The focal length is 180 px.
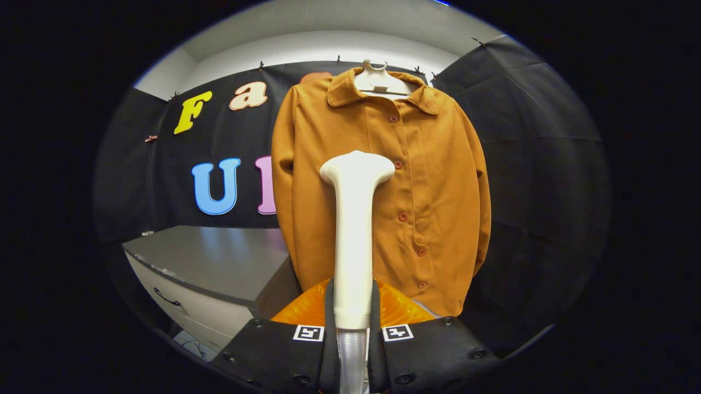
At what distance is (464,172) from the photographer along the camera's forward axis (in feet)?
1.049

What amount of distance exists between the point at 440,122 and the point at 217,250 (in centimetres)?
54.6

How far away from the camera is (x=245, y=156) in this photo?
0.772 meters

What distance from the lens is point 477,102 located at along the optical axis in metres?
0.617

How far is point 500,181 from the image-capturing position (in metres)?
0.575

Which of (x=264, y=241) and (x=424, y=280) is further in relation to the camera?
(x=264, y=241)

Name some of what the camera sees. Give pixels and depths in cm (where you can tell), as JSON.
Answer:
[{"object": "hanging jacket", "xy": [433, 180], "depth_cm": 31.2}, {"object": "steamer", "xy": [354, 241]}, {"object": "white hanger", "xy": [377, 81]}]

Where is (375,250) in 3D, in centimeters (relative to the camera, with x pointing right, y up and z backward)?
(3.8, -9.3, -30.5)

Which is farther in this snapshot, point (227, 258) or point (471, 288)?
point (471, 288)

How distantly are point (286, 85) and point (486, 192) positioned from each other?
3.742 ft

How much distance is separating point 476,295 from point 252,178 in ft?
4.367

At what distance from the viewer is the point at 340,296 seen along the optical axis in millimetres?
107

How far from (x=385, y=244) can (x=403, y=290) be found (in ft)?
0.398

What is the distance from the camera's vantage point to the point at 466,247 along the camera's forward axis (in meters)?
0.324

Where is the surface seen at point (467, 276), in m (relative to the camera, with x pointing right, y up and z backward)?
(0.262, -0.191, -0.321)

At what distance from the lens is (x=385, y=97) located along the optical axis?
30.7 cm

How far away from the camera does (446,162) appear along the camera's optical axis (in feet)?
1.031
